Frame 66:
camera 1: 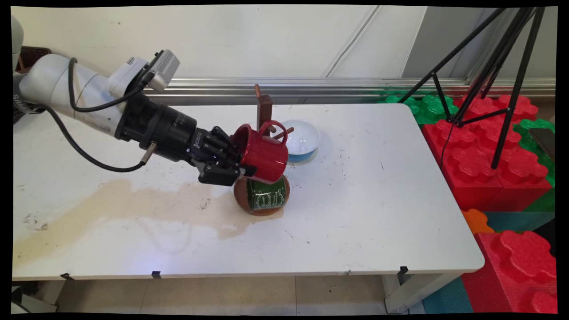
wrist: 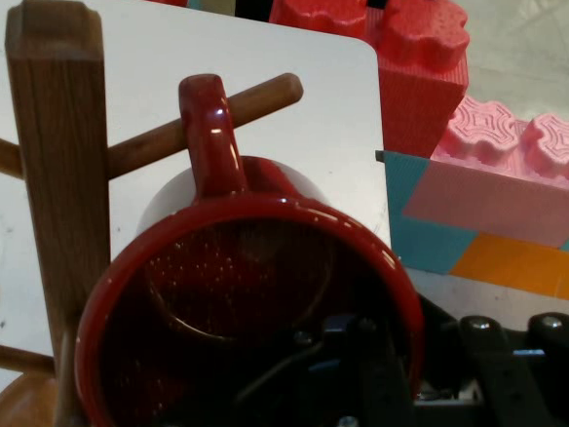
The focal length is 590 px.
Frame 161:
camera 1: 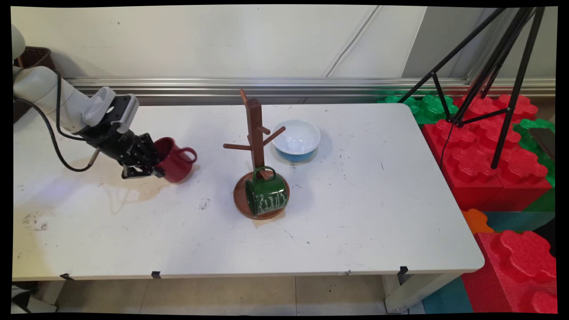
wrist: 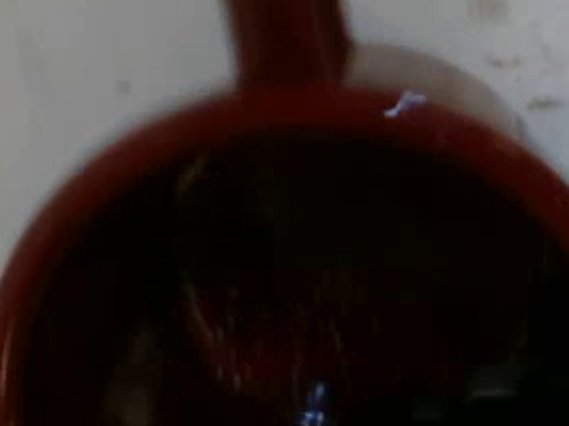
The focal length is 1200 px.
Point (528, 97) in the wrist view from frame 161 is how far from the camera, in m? ~0.262 meters.
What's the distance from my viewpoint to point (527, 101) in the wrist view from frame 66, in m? ~1.672 meters.
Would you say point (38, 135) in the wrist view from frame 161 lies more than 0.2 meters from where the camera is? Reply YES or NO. YES.
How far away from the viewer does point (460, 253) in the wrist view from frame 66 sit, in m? ~1.105 meters.
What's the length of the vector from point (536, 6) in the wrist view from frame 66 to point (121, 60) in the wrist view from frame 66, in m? ~1.798 meters.
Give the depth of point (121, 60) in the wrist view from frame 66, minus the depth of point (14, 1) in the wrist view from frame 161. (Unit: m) 0.318 meters.
